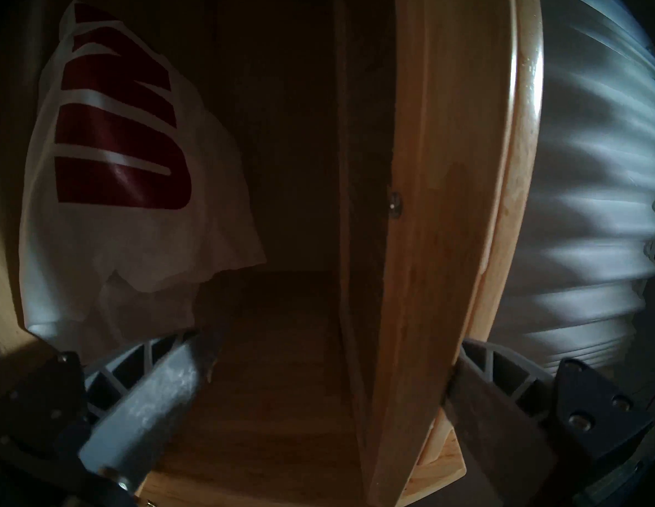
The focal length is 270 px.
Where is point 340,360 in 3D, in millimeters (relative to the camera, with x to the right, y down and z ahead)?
(12, 102, 253)

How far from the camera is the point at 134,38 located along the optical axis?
0.325 ft

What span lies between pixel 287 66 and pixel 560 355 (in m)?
1.732

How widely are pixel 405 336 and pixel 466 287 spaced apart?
0.022 m

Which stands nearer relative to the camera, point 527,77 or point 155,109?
point 527,77

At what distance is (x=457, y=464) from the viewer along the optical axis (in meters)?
0.162

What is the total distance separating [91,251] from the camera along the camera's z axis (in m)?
0.097

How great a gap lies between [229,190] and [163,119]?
0.062m

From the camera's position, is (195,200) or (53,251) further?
(195,200)

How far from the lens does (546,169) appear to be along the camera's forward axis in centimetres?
89.5

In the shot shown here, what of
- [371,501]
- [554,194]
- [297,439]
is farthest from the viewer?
[554,194]

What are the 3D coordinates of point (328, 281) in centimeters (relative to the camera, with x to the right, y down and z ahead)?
(0.2, 4.0, 38.0)

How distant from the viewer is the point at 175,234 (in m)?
0.119

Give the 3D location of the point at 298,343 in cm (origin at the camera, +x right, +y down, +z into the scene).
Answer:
(-3.0, 9.3, 27.3)

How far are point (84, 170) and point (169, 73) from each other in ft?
0.253

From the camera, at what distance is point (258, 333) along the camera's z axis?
290 mm

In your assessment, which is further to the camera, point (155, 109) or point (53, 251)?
point (155, 109)

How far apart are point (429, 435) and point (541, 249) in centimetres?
120.2

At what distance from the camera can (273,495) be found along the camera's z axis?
0.149 m

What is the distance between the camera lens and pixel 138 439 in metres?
0.056

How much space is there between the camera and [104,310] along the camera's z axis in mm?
123

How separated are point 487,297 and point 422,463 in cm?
13.6

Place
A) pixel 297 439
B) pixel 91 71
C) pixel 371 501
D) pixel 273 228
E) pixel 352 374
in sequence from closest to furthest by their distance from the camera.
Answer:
pixel 91 71, pixel 371 501, pixel 297 439, pixel 352 374, pixel 273 228
